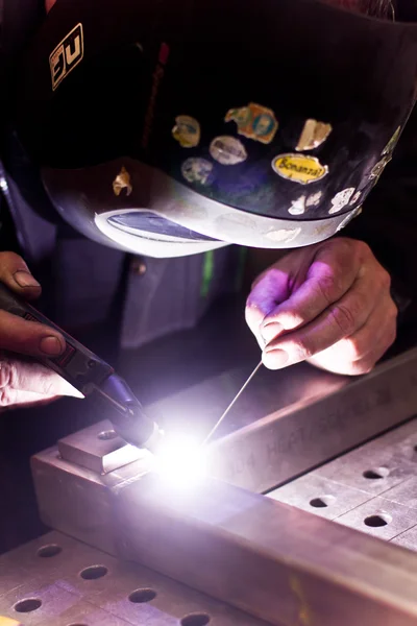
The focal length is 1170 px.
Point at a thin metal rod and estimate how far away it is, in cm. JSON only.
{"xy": [231, 405], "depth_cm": 84.1}
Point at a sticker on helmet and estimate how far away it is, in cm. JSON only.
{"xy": [67, 55], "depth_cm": 67.2}
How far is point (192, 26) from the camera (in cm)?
60.2
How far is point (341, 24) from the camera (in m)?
0.59
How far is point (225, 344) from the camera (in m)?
1.14
